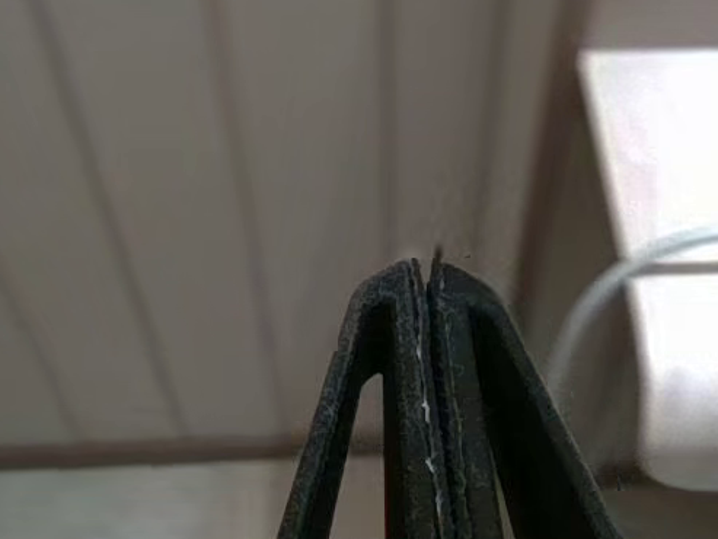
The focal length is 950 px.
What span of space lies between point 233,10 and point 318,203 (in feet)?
0.649

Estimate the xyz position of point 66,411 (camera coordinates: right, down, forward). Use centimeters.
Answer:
(-32.4, 15.8, 103.7)

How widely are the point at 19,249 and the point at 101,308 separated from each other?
0.103m

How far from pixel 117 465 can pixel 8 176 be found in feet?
1.505

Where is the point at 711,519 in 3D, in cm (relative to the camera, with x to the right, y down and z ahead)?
(40.0, 28.5, 106.9)

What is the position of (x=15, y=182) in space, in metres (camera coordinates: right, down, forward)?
(-0.281, -0.070, 0.777)

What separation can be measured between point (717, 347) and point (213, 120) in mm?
466

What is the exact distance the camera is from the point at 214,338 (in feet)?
3.121

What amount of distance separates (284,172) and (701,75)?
387mm

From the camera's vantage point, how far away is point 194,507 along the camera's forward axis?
3.534 ft

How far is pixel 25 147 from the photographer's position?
748 millimetres

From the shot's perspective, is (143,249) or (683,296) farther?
(143,249)

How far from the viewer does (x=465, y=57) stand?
27.62 inches

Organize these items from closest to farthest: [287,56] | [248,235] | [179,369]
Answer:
[287,56] < [248,235] < [179,369]

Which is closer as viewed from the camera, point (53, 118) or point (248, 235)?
point (53, 118)

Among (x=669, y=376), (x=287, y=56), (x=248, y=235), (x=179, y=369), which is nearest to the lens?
(x=669, y=376)

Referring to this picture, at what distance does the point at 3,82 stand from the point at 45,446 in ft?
1.754

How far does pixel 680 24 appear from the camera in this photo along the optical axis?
498mm

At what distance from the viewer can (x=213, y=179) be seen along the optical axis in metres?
0.786

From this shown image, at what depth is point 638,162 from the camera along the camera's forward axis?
1.423ft

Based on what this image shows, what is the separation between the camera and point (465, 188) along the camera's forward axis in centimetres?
80.3

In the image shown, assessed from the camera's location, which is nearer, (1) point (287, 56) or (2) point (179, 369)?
(1) point (287, 56)

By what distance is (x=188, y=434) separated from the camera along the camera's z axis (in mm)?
1087
